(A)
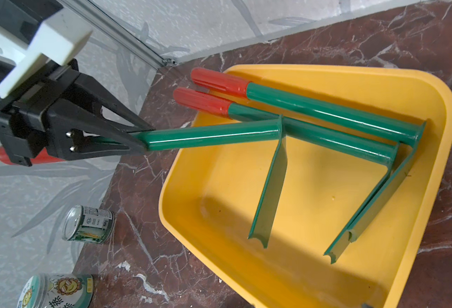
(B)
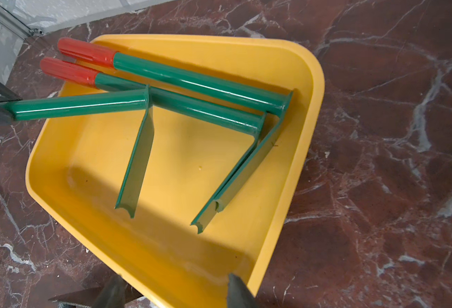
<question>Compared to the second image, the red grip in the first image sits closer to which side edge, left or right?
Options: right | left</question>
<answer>right</answer>
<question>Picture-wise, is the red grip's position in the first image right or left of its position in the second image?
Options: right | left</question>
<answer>right</answer>
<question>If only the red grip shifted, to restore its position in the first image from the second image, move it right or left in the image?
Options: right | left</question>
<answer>right</answer>
